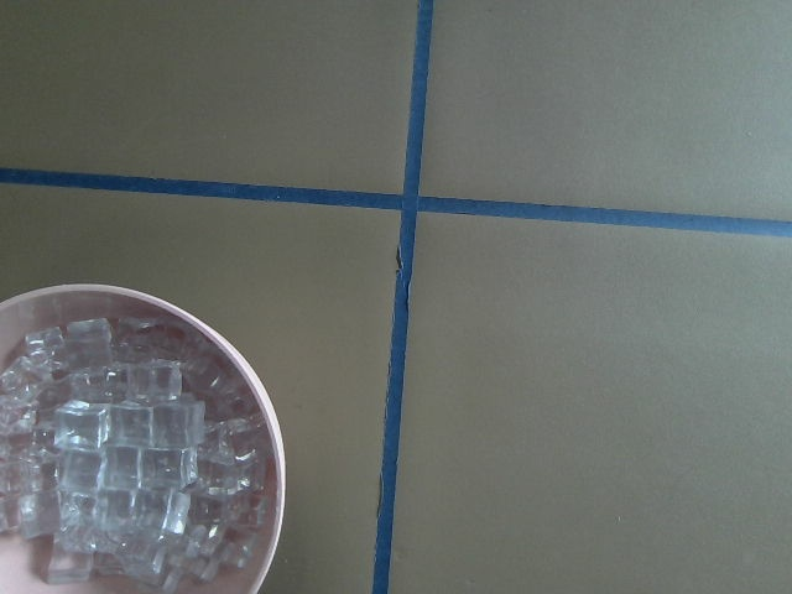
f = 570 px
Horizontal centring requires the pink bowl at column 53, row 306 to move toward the right.
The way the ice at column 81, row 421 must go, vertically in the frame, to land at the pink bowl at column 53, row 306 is up.
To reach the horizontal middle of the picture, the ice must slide right.
